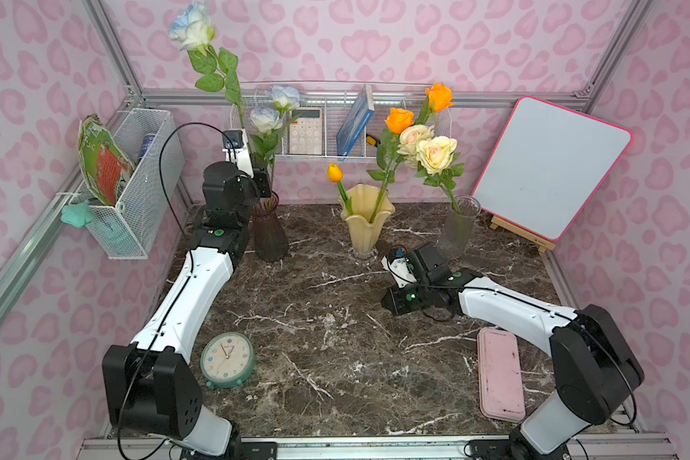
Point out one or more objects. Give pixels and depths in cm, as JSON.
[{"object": "teal hook toy", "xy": [78, 215], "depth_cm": 63.7}, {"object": "pink-framed whiteboard", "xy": [541, 171], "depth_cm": 92.6}, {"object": "wooden easel stand", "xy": [542, 245], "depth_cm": 108.0}, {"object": "blue book", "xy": [353, 127], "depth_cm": 91.3}, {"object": "yellow flower-shaped vase", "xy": [363, 231], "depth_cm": 94.0}, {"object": "clear glass vase", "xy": [464, 208], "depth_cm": 100.4}]
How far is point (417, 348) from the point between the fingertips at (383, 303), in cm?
14.5
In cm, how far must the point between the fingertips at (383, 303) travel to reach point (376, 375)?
17.0
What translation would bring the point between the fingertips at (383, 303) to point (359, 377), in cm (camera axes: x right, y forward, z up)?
-6.0, -2.9, -17.1
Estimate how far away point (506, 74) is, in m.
0.942
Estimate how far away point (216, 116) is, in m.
1.032
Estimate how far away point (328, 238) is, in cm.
113.8
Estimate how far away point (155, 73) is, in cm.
92.8
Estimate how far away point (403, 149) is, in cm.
77.0
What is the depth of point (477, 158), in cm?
114.7
